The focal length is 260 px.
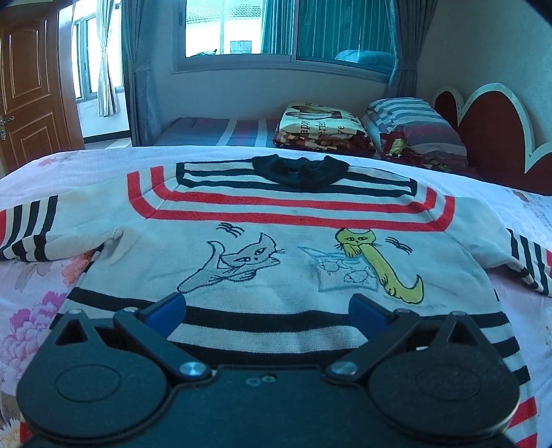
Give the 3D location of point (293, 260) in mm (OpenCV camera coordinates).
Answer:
(23, 24, 237)

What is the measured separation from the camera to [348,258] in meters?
0.240

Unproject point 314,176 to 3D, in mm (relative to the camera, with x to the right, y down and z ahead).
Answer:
(66, -84, 366)

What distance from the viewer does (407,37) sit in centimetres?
118.9

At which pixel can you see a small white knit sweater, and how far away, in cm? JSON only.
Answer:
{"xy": [276, 247], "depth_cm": 24.8}

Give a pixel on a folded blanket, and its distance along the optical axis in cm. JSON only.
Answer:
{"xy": [321, 123], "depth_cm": 116.0}

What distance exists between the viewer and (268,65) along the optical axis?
1481mm

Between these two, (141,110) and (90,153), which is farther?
(141,110)

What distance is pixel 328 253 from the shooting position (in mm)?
245

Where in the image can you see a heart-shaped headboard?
(490, 128)

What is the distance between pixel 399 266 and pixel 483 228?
185 mm

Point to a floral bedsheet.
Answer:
(38,275)

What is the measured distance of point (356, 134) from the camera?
111.5 centimetres

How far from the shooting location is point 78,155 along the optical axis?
1.499 ft

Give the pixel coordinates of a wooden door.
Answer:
(28, 86)

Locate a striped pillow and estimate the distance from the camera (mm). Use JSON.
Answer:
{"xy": [417, 123], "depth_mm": 1102}

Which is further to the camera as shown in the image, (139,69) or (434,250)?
(139,69)

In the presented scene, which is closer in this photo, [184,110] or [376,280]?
[376,280]

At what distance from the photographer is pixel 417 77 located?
1.374m

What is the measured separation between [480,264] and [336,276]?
19.4cm

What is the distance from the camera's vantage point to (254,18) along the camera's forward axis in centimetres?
139.2

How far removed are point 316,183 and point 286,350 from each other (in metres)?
0.250

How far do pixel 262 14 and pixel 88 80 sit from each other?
285.4 centimetres
